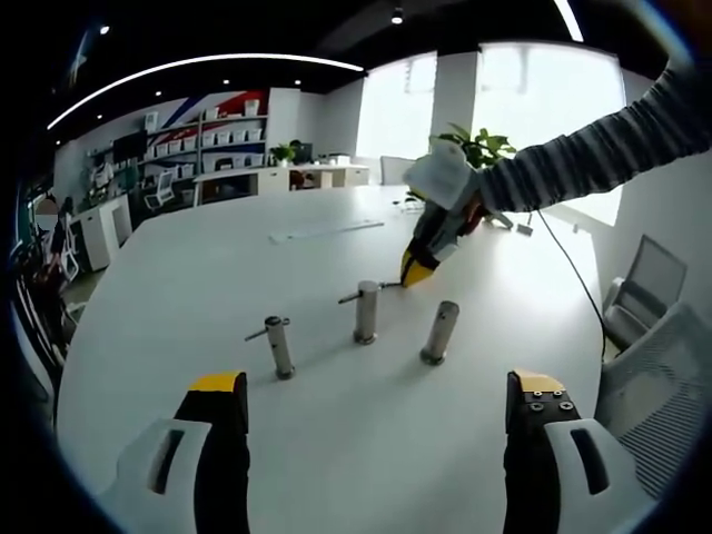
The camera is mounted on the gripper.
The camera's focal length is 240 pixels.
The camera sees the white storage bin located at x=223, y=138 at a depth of 334 cm.
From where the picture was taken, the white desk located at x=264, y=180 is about 239 cm away.
